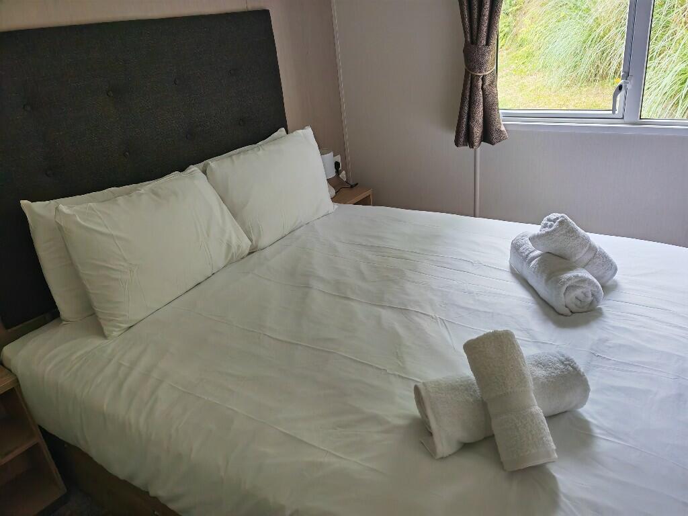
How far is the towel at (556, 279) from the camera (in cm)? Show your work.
Opposite edges: (513, 239), (593, 310)
Actual size ≈ 34.0 cm
Apparent size = √((593 - 513)² + (310 - 239)²) = 107 px
Focal length ≈ 540 px
Distance from the camera = focal length × actual size / apparent size = 540 × 34.0 / 107 = 171.6 cm
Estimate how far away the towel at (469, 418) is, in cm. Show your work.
Opposite edges: (422, 422), (588, 381)
Actual size ≈ 38.4 cm
Apparent size = √((588 - 422)² + (422 - 381)²) = 171 px
Distance from the camera = focal length × actual size / apparent size = 540 × 38.4 / 171 = 121.3 cm
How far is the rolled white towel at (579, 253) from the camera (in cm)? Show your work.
Opposite edges: (541, 223), (612, 279)
Actual size ≈ 28.5 cm
Apparent size = √((612 - 541)² + (279 - 223)²) = 90 px
Distance from the camera = focal length × actual size / apparent size = 540 × 28.5 / 90 = 171.0 cm
